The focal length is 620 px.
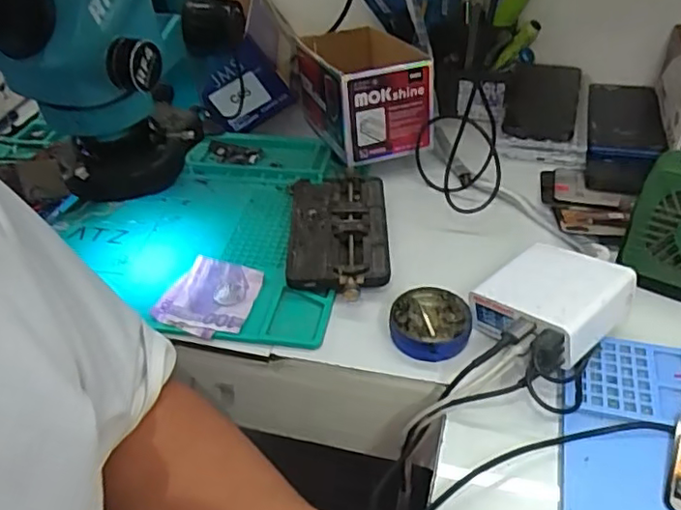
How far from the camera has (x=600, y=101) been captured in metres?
0.732

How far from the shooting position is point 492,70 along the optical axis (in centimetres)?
67.9

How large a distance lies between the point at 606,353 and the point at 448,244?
180 mm

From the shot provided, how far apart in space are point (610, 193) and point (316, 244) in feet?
0.947

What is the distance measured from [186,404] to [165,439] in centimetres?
3.4

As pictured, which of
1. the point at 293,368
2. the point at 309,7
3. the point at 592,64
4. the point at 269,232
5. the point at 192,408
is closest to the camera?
the point at 192,408

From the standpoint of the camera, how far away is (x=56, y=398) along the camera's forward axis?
9.96 inches

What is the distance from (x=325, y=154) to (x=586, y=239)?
0.277m

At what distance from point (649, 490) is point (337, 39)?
54.6 cm

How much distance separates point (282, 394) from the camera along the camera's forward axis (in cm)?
50.5

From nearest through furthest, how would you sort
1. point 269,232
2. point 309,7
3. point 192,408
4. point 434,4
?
point 192,408 < point 269,232 < point 434,4 < point 309,7

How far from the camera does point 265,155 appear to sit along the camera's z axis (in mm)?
690

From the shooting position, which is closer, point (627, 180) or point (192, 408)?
point (192, 408)

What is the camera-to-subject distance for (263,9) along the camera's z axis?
74.0 centimetres

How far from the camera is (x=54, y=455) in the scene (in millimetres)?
251

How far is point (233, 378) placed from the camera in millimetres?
504

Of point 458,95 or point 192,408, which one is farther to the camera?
point 458,95

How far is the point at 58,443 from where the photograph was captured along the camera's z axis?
0.253 metres

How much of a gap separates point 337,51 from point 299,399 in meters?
0.416

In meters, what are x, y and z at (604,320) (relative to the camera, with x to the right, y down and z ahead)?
(0.186, 0.046, 0.434)

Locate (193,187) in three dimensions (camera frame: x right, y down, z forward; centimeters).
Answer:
(-15.3, -7.0, 64.4)

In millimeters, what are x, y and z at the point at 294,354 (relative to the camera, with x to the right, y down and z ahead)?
(-35, 75, 468)

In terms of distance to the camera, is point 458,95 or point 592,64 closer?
point 458,95
